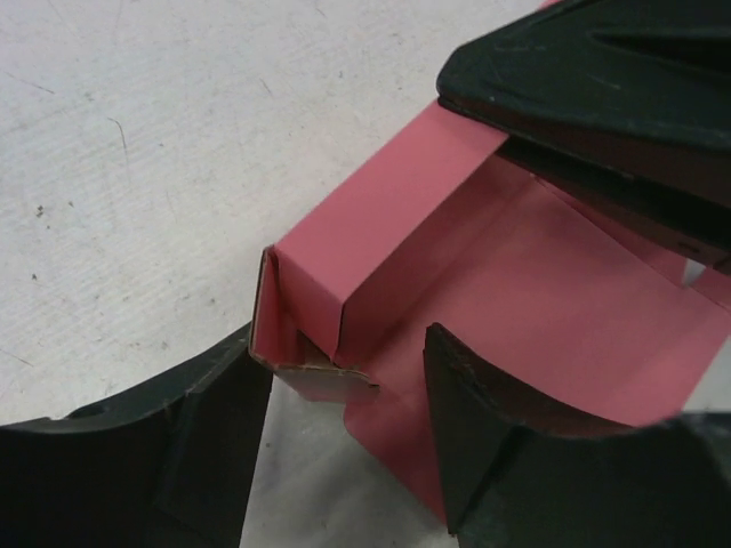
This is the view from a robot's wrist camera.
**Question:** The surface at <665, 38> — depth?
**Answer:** About 8.9 cm

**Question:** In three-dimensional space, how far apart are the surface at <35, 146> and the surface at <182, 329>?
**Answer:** About 10.6 cm

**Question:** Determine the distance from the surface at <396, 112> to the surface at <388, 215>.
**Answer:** About 12.3 cm

